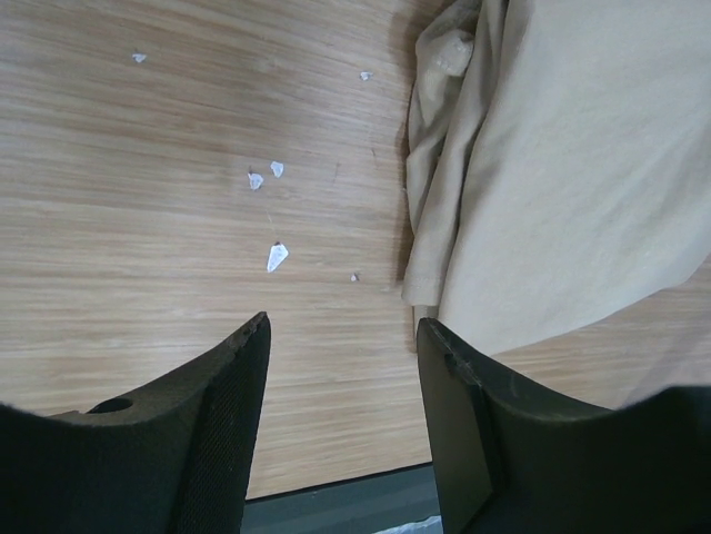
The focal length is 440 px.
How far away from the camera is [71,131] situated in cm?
14.8

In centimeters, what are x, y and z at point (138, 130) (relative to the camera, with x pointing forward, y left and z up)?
(15.5, 7.8, 5.0)

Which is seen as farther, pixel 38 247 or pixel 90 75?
pixel 38 247

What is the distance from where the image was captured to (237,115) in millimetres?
165

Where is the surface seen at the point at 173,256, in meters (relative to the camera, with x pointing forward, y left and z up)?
(0.189, 0.080, 0.006)

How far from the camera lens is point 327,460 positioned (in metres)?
0.34

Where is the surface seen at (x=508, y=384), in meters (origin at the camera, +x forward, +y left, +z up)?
(0.087, -0.030, -0.023)

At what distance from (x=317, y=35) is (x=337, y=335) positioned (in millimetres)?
160

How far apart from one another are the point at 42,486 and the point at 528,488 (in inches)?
2.37

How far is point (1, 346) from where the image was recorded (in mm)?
184

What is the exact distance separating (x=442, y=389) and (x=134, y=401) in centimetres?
7.0

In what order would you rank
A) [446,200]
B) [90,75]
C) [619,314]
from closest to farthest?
[90,75] < [446,200] < [619,314]

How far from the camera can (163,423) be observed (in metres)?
0.06

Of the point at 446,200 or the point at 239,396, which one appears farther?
the point at 446,200

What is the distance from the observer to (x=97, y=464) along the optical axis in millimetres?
50

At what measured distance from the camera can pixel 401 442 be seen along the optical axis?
368mm

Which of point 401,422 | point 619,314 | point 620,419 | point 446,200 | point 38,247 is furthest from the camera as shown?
point 619,314

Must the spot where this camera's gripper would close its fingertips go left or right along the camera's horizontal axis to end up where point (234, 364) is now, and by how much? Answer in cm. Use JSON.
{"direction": "left", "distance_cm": 2.5}

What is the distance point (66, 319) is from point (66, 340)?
1.3 centimetres

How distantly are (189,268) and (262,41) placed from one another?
10.0cm

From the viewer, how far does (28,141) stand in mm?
145

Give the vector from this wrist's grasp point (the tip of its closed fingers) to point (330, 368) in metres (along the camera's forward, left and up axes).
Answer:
(0.125, 0.013, -0.044)

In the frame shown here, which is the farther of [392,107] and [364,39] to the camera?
[392,107]

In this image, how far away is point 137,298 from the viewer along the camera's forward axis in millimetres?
195

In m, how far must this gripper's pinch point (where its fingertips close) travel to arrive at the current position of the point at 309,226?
0.07

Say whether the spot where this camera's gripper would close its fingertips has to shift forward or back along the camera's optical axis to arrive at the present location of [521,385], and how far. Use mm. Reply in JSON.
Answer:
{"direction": "back", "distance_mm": 63}

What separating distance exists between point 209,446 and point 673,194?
332 millimetres
